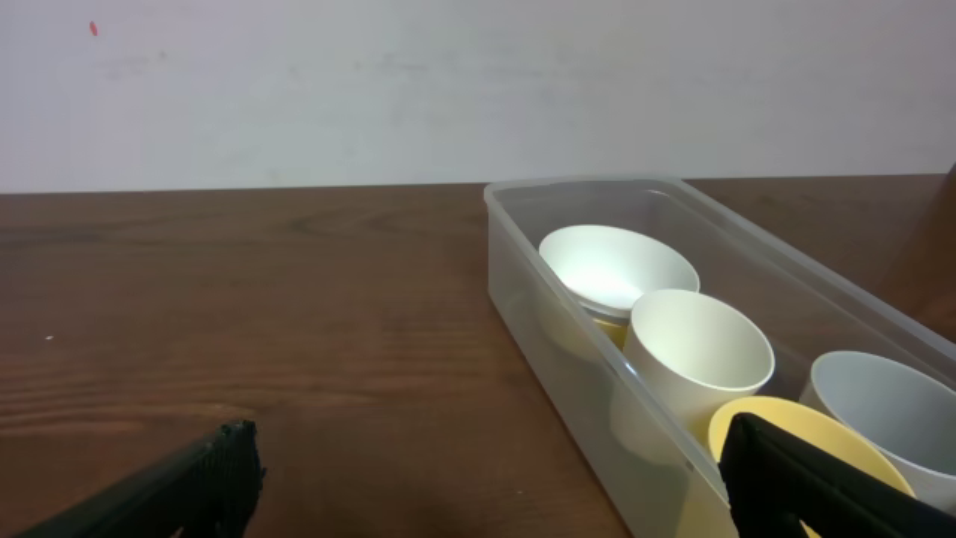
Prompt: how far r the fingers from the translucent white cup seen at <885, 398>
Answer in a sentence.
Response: The distance from the fingertips to the translucent white cup seen at <885, 398> is 269 mm.

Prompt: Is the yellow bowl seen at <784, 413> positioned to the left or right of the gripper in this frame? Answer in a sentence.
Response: The lateral correction needed for the yellow bowl seen at <784, 413> is to the right.

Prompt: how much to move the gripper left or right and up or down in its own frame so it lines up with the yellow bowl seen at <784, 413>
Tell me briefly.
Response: It's 137 mm right and 80 mm down.

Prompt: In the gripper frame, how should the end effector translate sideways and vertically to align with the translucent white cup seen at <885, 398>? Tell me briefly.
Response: Move 214 mm right and 100 mm down.

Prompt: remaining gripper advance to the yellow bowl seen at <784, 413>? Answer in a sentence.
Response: The axial distance from the jaws to the yellow bowl seen at <784, 413> is 95 mm.

